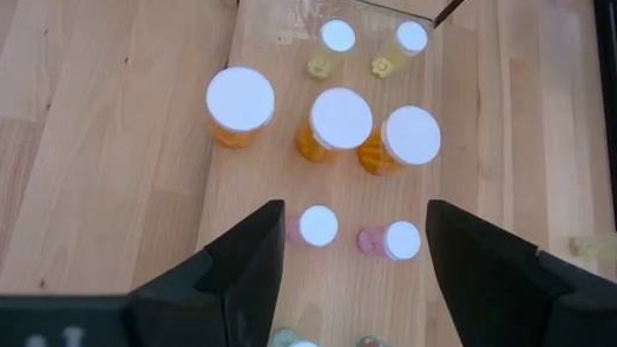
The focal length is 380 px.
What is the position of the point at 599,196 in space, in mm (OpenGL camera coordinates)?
(355, -28, -459)

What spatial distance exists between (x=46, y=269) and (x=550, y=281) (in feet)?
1.139

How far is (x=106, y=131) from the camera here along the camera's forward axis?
333 millimetres

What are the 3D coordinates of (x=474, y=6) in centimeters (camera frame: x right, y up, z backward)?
(20.9, 21.0, -47.0)

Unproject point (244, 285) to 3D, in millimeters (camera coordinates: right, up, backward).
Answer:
(-12, -21, -72)

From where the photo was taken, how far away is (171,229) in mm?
331

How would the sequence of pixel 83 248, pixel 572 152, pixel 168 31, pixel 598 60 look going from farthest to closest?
pixel 598 60 → pixel 572 152 → pixel 168 31 → pixel 83 248

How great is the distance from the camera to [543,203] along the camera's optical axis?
43.5 centimetres

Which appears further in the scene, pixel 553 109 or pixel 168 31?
pixel 553 109

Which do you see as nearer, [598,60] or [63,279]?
[63,279]

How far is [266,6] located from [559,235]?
404 mm

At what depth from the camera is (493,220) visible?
16.31 inches

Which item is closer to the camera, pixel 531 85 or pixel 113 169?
pixel 113 169

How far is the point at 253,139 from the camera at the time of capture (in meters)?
0.311

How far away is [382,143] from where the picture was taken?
283 mm

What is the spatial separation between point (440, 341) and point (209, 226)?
9.78 inches

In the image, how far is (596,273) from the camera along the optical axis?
434 mm

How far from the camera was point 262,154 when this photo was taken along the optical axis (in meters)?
0.320

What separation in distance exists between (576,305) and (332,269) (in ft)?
0.873

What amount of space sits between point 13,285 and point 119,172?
0.112 metres

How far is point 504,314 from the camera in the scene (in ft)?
0.235

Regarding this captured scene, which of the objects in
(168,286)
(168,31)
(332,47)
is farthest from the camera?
(168,31)

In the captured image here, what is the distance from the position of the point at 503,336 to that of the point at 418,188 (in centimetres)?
28.7
